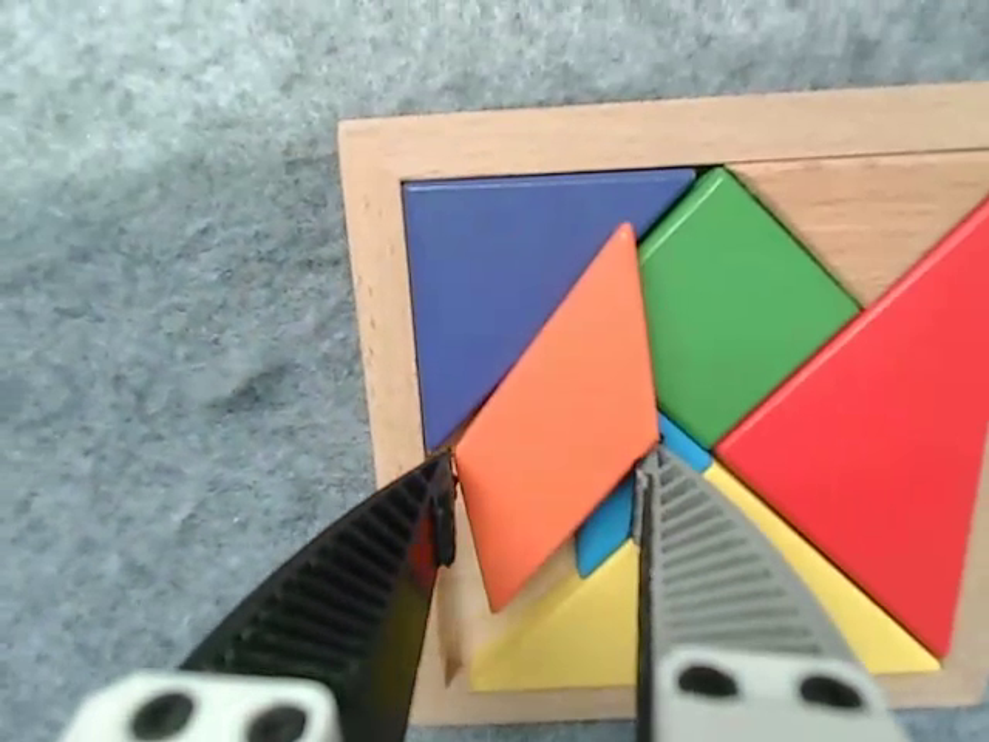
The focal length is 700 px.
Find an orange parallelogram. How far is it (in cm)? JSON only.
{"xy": [557, 419], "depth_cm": 11.8}
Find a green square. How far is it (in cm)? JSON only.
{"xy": [734, 302], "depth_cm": 11.5}
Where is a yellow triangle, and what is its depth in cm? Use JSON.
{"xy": [618, 634], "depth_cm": 13.6}
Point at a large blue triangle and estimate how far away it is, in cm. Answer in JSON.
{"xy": [495, 263], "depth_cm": 11.5}
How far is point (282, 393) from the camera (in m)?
0.131
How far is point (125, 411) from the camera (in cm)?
13.2
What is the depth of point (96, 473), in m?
0.136
